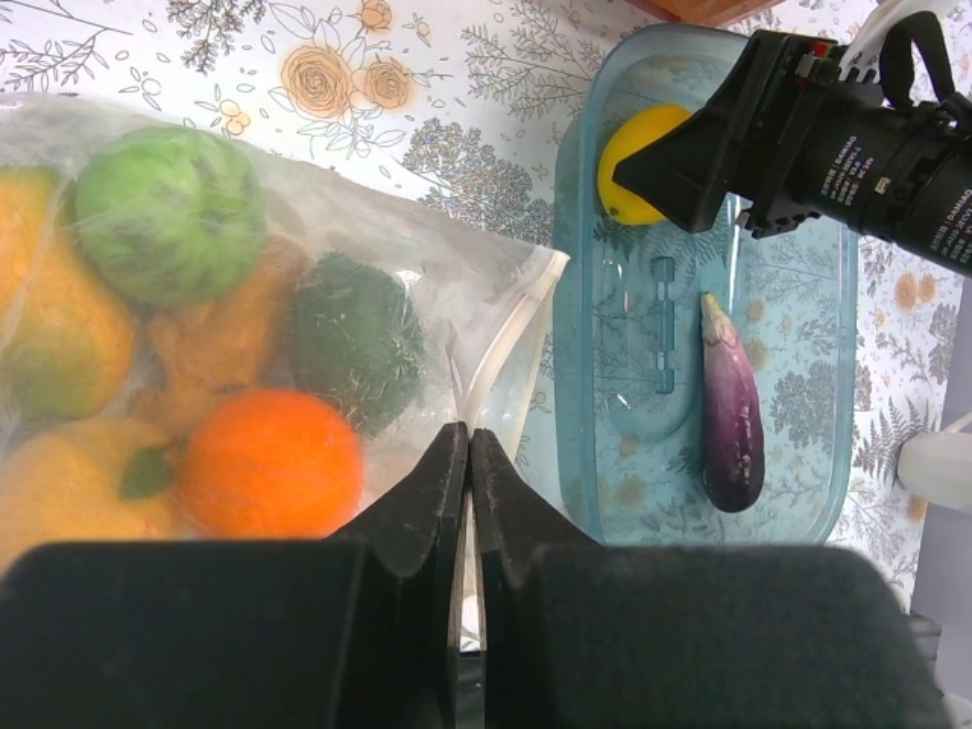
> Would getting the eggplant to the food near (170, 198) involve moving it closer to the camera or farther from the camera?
closer
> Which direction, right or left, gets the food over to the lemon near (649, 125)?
right
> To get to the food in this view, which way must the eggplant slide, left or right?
left
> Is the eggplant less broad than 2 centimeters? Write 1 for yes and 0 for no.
0
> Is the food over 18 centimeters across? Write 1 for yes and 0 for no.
0
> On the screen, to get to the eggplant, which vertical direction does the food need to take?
down
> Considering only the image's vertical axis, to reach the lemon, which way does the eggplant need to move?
up
